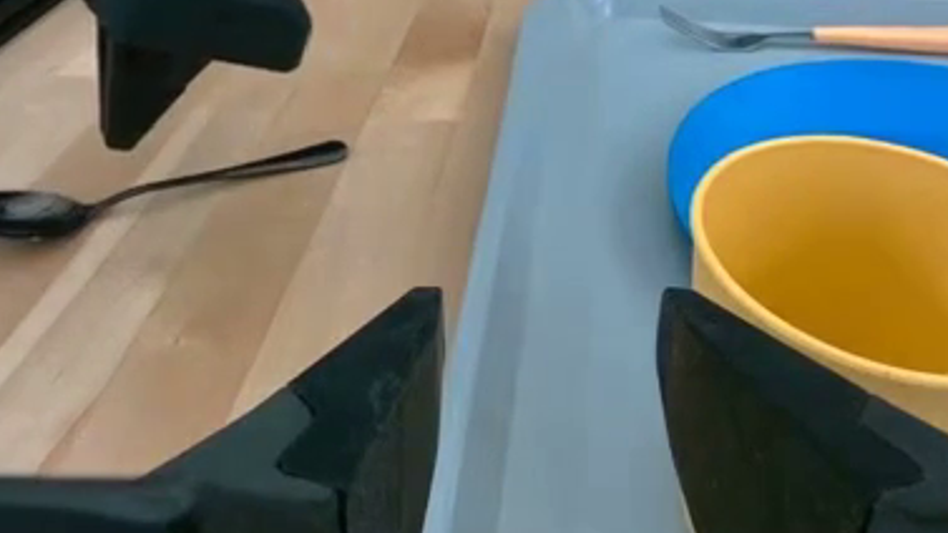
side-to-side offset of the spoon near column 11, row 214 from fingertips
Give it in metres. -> left 0.203 meters
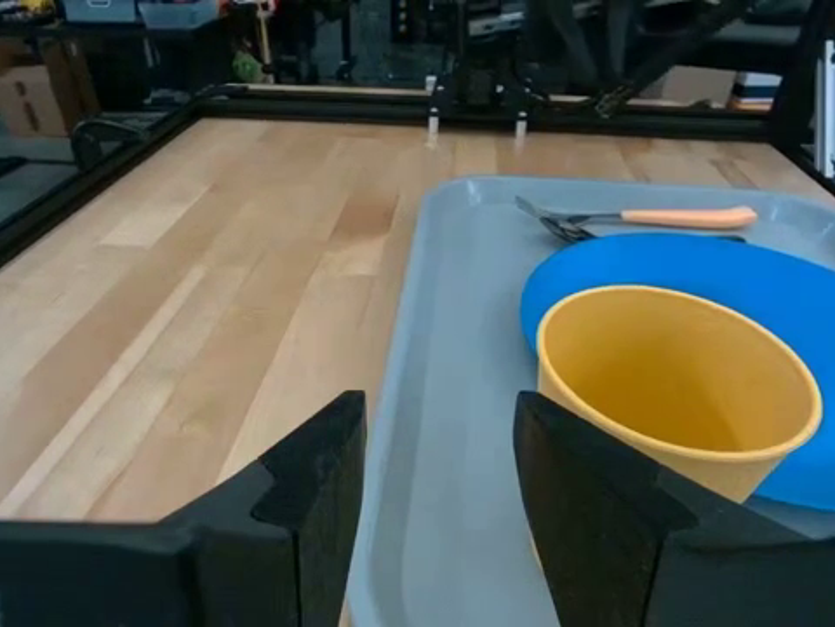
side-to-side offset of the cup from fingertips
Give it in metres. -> right 0.094 meters
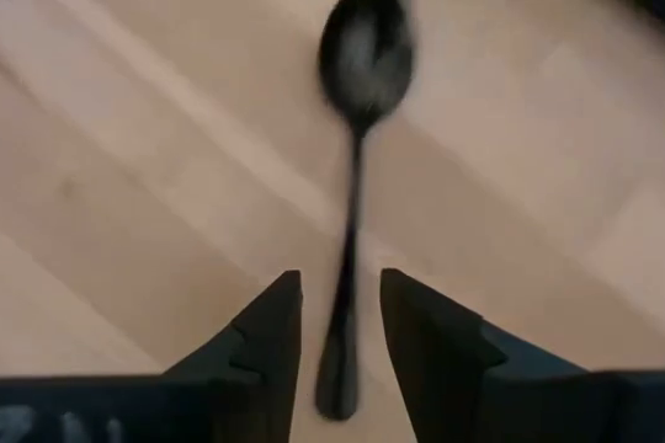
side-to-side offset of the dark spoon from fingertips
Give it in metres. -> right 0.013 meters
